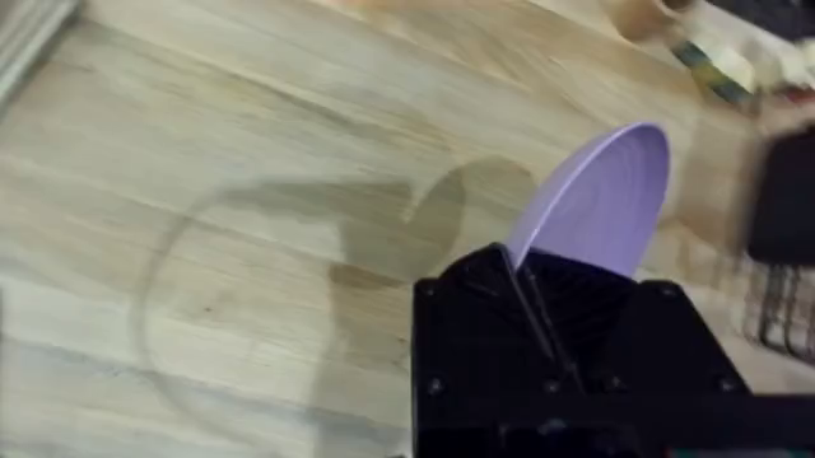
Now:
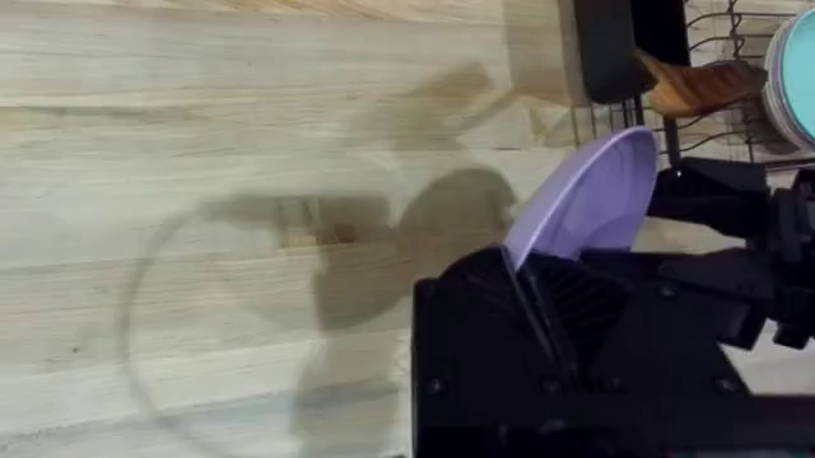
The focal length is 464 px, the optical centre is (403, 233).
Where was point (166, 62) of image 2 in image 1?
[383, 86]
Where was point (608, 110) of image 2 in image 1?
[754, 266]
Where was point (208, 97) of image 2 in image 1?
[406, 128]
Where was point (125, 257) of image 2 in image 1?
[284, 242]
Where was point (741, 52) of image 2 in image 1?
out of view
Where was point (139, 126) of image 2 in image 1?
[340, 132]
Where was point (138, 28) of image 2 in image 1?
[372, 49]
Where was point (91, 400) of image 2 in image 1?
[206, 357]
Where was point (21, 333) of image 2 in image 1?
[175, 276]
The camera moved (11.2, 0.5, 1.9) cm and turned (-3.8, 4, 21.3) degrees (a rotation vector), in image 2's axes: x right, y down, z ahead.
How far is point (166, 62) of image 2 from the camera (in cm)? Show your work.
Same point in image 1: (383, 86)
Lens distortion: small
Corrected for the turn = (383, 86) rotated by (3.8, -4, -21.3) degrees = (291, 75)
Shift in x = 291 - 166 = 125 px
Pixels from centre = 291 - 403 = -112 px
Depth = (focal length * move right - pixels from centre * move ahead) / shift = (464 * 11.2 - (-112) * 1.9) / 125 = (5196.8 - (-212.8)) / 125 = 5409.6 / 125 = 43.3 cm
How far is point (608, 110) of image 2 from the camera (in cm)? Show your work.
Same point in image 1: (754, 266)
Lens distortion: small
Corrected for the turn = (754, 266) rotated by (3.8, -4, -21.3) degrees = (691, 117)
Shift in x = 691 - 608 = 83 px
Pixels from centre = 691 - 403 = 288 px
Depth = (focal length * move right - pixels from centre * move ahead) / shift = (464 * 11.2 - 288 * 1.9) / 83 = (5196.8 - 547.2) / 83 = 4649.6 / 83 = 56.0 cm
